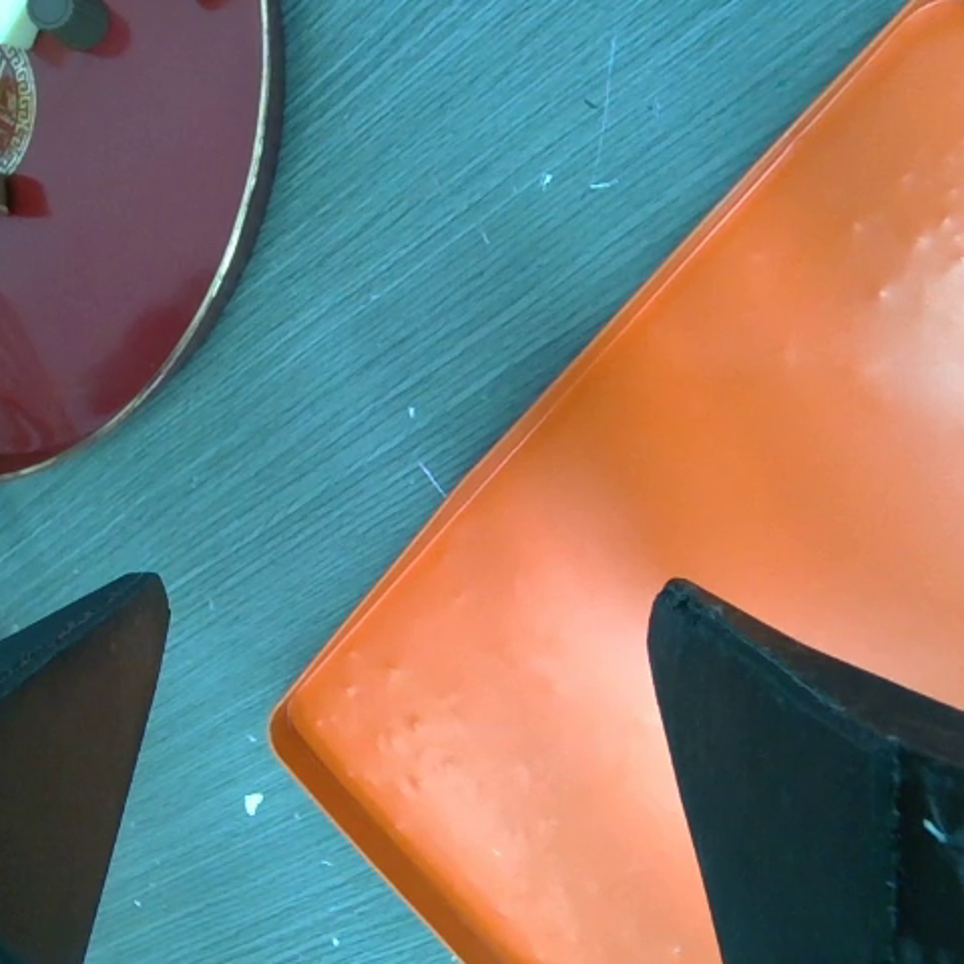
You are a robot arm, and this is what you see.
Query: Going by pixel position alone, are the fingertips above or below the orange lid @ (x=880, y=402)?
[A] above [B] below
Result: [B]
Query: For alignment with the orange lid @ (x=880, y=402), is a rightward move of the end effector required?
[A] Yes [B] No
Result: [A]
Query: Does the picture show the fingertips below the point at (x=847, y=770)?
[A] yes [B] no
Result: [B]
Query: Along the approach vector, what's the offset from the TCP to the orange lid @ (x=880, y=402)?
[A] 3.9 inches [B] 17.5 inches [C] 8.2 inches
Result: [A]
